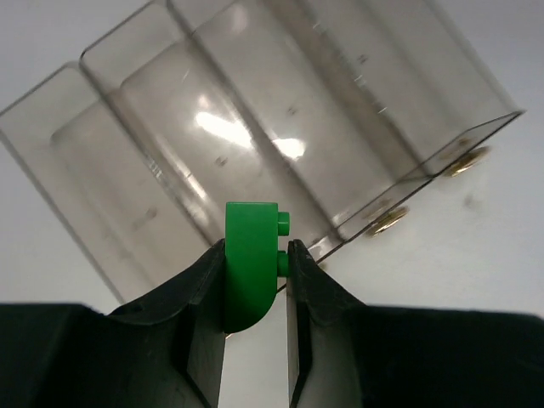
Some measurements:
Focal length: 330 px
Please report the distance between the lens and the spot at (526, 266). 30.0 centimeters
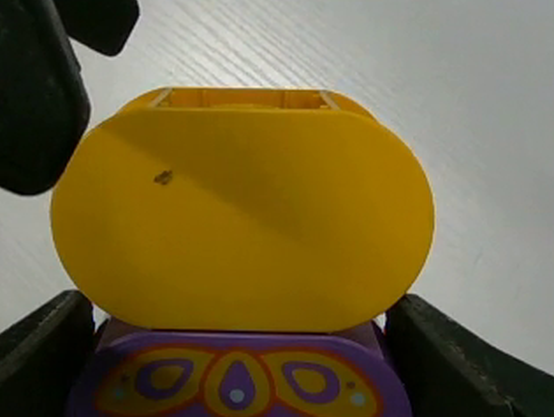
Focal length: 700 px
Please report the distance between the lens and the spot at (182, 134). 10.7 centimeters
